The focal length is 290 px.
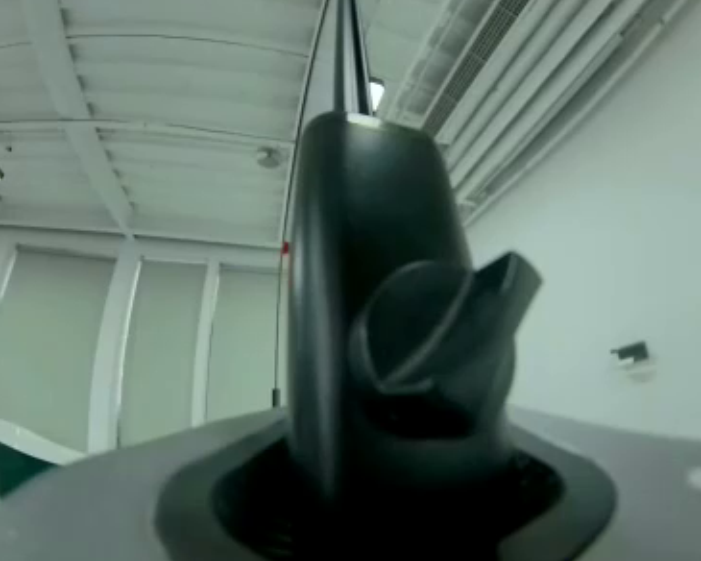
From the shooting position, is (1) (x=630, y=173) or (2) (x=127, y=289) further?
(2) (x=127, y=289)

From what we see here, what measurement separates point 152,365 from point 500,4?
3.544 meters

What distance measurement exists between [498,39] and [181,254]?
3.126 m

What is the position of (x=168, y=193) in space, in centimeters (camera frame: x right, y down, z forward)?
(-162.1, -74.9, 227.7)

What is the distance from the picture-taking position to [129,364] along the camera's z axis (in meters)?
2.279

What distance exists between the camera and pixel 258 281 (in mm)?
2957

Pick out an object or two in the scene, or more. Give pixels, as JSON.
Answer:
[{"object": "black knob", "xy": [411, 333]}]

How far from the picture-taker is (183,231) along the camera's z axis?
259.7 centimetres

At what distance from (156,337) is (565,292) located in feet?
10.717

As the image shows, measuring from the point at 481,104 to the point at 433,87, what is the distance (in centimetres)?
31.4

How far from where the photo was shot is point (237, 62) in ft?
4.293

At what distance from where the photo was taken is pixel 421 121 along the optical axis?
1751mm

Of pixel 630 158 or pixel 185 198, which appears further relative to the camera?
pixel 185 198

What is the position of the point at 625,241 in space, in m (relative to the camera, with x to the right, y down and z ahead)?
(1.401, -0.183, 1.110)

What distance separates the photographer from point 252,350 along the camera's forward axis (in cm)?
264.0

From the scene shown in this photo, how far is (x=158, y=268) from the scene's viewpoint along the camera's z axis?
8.862 ft

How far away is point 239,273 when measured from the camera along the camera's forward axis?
9.618ft

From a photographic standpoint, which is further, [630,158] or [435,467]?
[630,158]
